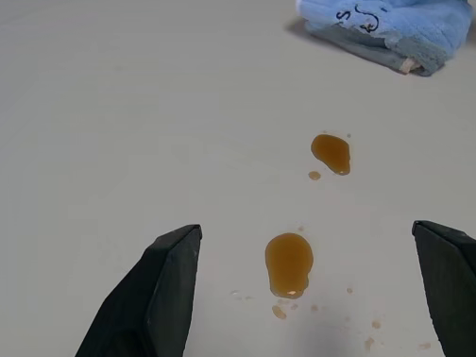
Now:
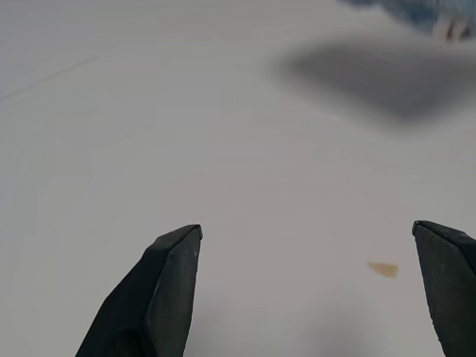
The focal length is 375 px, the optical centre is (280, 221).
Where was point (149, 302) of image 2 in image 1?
on the gripper
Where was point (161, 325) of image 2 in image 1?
on the gripper
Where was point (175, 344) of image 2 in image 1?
on the gripper
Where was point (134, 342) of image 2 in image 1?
on the gripper
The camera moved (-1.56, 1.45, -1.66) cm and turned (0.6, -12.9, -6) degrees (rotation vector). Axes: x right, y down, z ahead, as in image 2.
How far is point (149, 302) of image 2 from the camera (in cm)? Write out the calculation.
Match in image 1: it moves with the camera, so can't triangulate
Depth by eye ≈ 8.0 cm
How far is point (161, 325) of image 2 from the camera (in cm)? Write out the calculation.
Match in image 1: it moves with the camera, so can't triangulate
Depth by eye ≈ 8.4 cm
